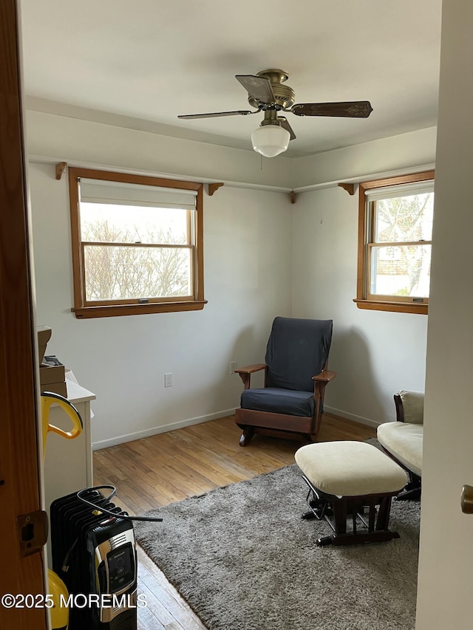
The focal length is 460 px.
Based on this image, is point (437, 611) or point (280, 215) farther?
point (280, 215)

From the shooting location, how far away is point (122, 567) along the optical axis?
156 cm

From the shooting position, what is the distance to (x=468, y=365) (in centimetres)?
109

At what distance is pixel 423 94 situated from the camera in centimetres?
296

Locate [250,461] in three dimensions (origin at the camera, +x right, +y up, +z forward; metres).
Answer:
(0.10, -1.10, 3.43)

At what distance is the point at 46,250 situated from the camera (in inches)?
130

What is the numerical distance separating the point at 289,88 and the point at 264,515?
2476mm

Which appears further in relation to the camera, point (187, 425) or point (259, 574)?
point (187, 425)

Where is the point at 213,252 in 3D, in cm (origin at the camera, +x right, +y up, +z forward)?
(-21, 58, 425)

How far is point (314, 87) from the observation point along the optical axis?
9.45ft

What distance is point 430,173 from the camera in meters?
3.59

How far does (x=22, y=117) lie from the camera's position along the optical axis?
2.15ft

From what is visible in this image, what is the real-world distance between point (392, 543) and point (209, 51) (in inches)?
107

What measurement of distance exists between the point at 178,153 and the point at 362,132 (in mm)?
1565

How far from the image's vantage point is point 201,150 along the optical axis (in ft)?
13.4

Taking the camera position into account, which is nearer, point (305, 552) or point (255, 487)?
point (305, 552)

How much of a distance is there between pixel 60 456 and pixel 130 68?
6.81 feet

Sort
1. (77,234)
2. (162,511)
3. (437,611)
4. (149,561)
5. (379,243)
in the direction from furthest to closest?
(379,243) > (77,234) > (162,511) > (149,561) > (437,611)

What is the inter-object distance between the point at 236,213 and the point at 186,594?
10.6 feet

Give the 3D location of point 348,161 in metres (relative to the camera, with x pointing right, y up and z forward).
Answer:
(1.04, 1.43, 4.26)

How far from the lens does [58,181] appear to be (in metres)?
3.32

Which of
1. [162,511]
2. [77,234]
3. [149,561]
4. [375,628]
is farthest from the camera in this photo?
[77,234]

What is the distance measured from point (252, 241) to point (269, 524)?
8.95ft
